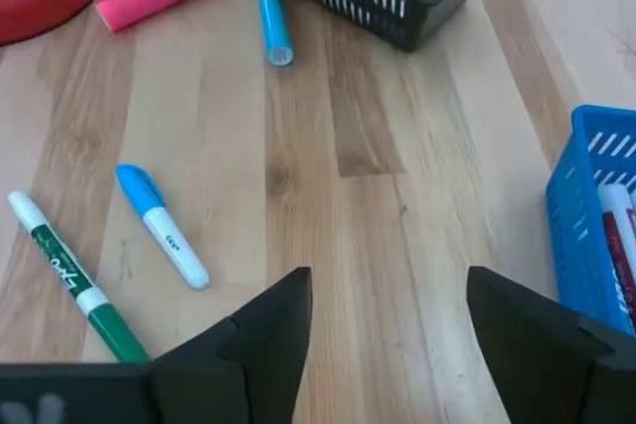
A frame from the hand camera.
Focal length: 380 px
Before approaching the green marker located at (101,313), the arm must first move 128 mm left and 50 mm down.
Along where the gripper points, the separation between its tips and the blue-capped marker located at (136,181) is 105 mm.
To bring the tool in line with the blue-capped marker located at (136,181), nudge it left.
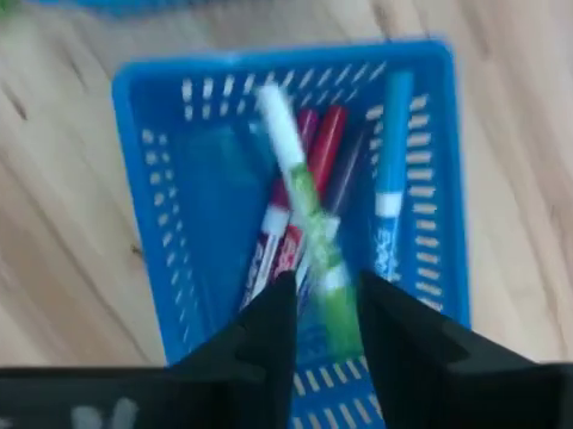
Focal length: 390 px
Before approaching the blue-capped white marker located at (392,160), the arm must first move 31 mm right and 22 mm up.
Along where the gripper points, the separation between its tips and the blue-capped white marker located at (392,160) is 59 mm.
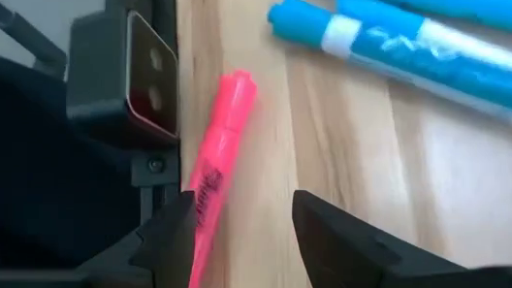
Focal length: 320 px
Before approaching the blue marker located at (479,82), the arm must first move 88 mm right and 37 mm up.
Along where the gripper points, the separation between its tips and the blue marker located at (479,82) is 23 mm.
